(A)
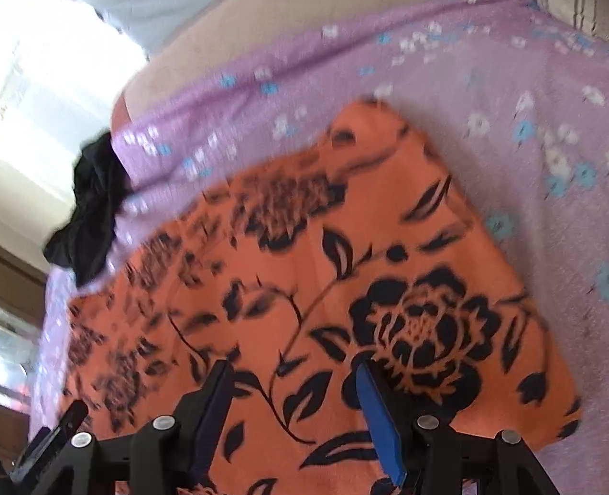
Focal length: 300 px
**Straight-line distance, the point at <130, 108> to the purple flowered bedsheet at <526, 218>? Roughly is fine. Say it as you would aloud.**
fifty-nine centimetres

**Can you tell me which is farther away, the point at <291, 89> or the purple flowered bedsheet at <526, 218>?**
the point at <291, 89>

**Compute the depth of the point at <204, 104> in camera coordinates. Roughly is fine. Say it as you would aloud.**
forty-one centimetres

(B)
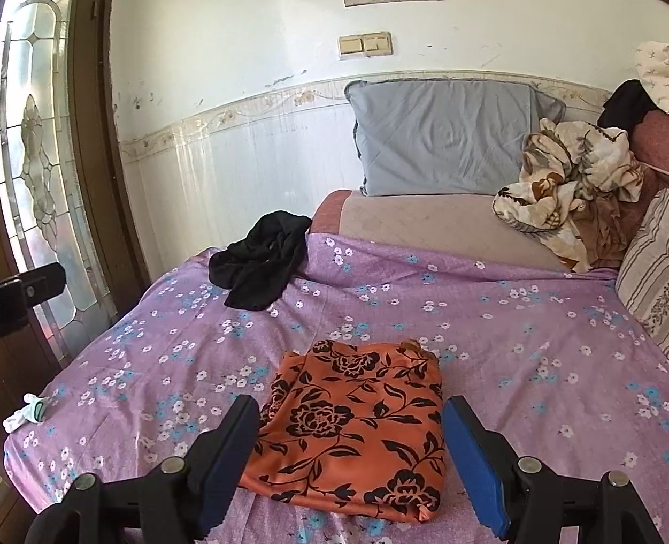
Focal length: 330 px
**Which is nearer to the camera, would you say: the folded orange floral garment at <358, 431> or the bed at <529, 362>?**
the folded orange floral garment

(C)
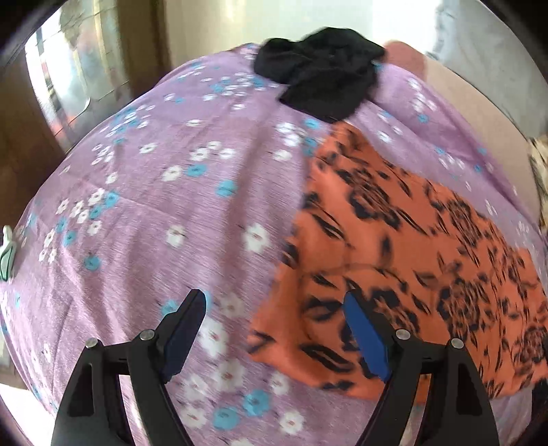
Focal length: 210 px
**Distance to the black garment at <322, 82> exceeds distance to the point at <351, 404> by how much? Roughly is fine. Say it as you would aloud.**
nineteen centimetres

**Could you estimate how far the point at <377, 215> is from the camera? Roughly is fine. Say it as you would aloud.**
seventeen centimetres

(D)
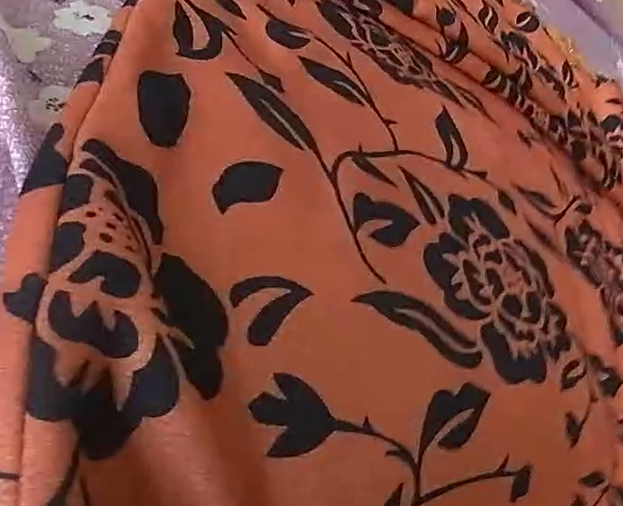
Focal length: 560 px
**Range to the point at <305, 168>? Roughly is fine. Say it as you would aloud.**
sixteen centimetres

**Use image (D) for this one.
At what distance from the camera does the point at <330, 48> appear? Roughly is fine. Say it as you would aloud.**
twenty-one centimetres

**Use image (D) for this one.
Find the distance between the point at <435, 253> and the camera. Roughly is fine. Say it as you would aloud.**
eighteen centimetres

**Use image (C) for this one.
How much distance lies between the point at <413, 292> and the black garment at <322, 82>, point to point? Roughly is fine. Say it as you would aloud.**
thirty-six centimetres

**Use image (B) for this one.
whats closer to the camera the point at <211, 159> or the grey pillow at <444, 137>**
the grey pillow at <444, 137>

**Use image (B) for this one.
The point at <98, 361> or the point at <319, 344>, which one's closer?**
the point at <319, 344>

